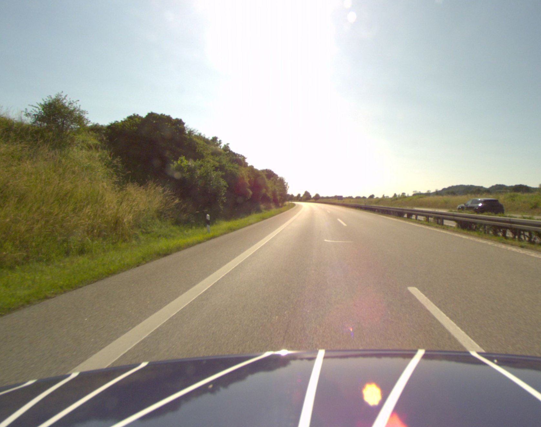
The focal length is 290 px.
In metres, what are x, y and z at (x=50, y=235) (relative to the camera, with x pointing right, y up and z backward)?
(-7.26, -0.70, -11.55)

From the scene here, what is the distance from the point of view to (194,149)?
26.9m

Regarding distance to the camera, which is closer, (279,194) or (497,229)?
(497,229)

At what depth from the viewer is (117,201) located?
54.7 ft

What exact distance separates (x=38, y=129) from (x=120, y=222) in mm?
7554

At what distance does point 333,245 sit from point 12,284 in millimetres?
8053

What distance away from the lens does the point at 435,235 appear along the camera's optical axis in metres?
10.8

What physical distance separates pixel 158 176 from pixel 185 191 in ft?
7.13

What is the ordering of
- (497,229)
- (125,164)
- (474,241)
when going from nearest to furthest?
1. (497,229)
2. (474,241)
3. (125,164)

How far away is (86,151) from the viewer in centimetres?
2135

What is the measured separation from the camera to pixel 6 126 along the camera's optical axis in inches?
690

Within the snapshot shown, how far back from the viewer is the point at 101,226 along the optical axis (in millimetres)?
13902

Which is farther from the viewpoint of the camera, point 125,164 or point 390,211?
point 390,211

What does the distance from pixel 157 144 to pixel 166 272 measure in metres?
19.9

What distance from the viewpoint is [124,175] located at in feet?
70.3

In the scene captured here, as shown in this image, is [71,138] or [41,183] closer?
[41,183]

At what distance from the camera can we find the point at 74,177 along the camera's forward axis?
16.7 metres

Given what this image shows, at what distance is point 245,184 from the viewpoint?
3488cm

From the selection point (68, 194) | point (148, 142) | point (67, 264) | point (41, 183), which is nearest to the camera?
point (67, 264)

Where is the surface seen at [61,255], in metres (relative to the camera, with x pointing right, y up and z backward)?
(-6.55, -1.35, -11.00)

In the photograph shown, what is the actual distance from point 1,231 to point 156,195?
9.39m

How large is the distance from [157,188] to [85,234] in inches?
401

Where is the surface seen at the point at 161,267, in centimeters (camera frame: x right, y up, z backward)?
(-276, -142, -852)
